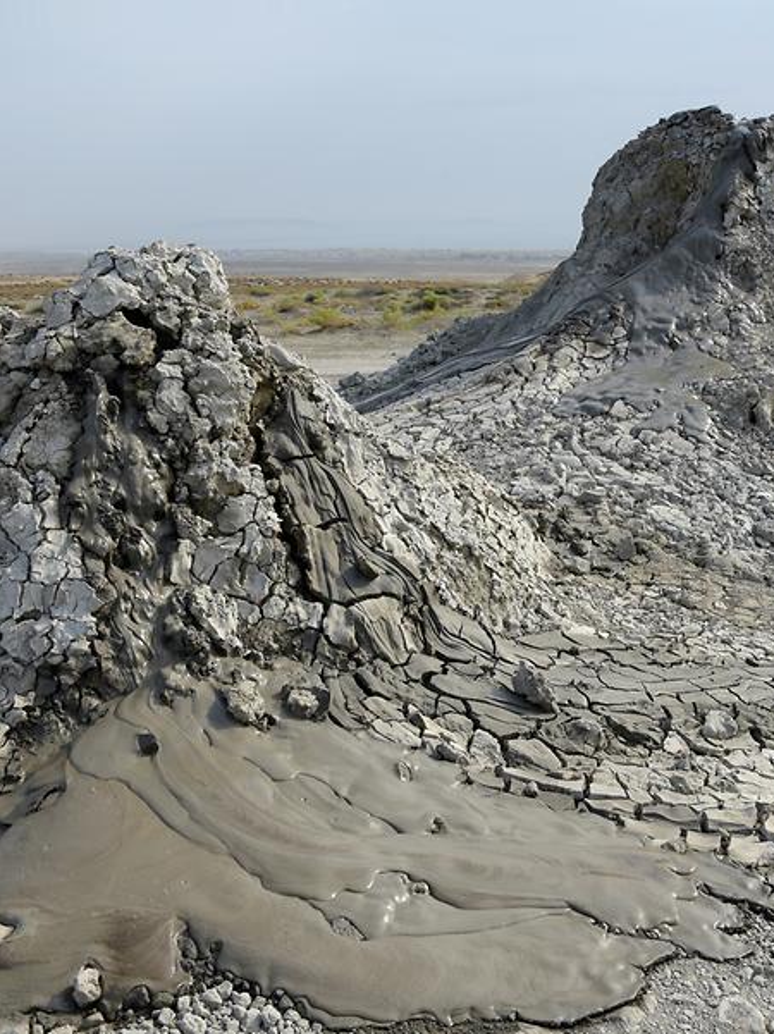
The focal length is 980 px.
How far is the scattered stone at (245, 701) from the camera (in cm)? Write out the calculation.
Edges: (238, 680), (264, 730)
Physical span ~ 21.3 cm
Apparent span = sqrt((264 - 238)**2 + (730 - 680)**2) = 56 px
Distance = focal length * physical span / apparent span = 980 * 21.3 / 56 = 372.8 cm
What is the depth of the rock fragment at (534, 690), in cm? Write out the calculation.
Edges: (514, 671), (556, 710)
Physical span ~ 24.6 cm
Apparent span = sqrt((556 - 514)**2 + (710 - 671)**2) = 57 px
Distance = focal length * physical span / apparent span = 980 * 24.6 / 57 = 422.9 cm
